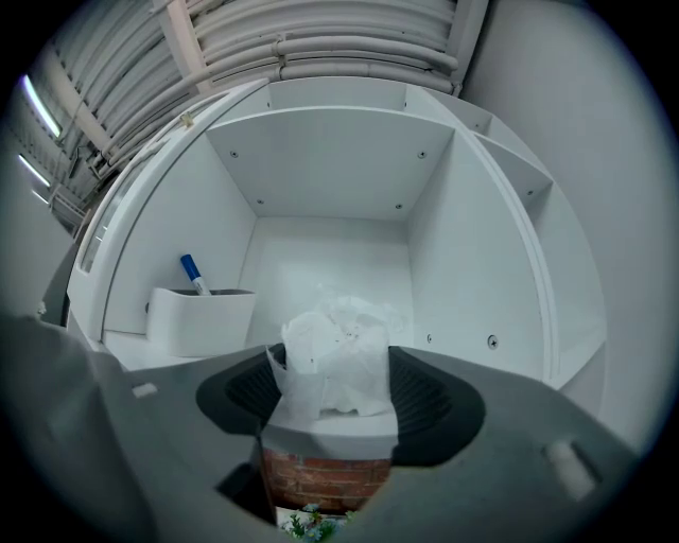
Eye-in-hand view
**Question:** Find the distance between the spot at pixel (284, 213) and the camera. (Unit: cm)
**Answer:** Looks like 37.7 cm.

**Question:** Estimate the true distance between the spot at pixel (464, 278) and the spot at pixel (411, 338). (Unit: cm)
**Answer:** Around 17.8 cm, point to point.

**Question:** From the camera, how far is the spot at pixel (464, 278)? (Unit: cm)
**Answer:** 16.9 cm.

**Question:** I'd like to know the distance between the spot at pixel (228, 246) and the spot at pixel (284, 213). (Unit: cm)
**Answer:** About 15.7 cm.

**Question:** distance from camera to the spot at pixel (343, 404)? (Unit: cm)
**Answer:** The spot at pixel (343, 404) sits about 7.3 cm away.

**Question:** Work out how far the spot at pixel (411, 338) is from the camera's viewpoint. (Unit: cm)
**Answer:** Approximately 29.1 cm.

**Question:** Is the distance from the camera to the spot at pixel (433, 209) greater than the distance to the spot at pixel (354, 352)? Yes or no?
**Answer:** Yes.

